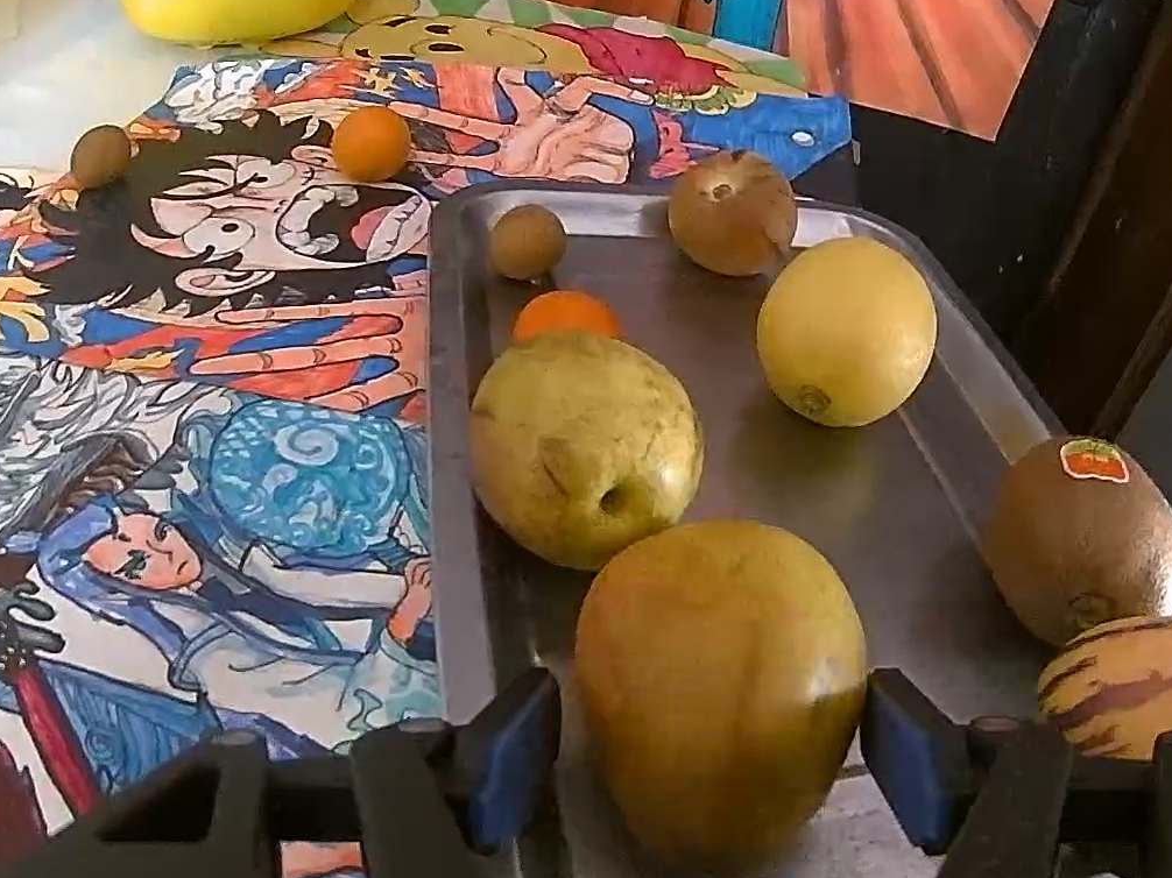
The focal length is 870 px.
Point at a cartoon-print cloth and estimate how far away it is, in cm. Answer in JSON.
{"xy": [233, 260], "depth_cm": 27.1}
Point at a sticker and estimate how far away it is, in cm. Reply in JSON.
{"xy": [1087, 460], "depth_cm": 21.0}
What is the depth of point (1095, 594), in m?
0.197
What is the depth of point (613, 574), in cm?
13.9
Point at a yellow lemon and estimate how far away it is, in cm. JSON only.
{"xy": [848, 318], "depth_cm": 24.0}
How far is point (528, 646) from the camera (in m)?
0.185
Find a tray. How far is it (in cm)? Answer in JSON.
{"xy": [892, 496], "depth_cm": 25.5}
